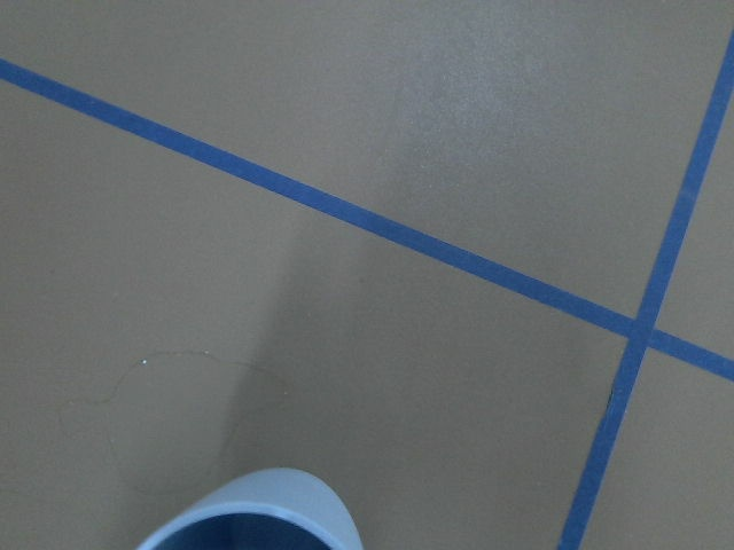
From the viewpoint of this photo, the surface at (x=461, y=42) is 28.5 centimetres away.
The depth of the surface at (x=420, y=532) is 25.2 centimetres.
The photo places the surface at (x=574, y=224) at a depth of 27.4 centimetres.
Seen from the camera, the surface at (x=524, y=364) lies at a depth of 26.4 centimetres.
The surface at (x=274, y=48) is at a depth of 28.1 centimetres.
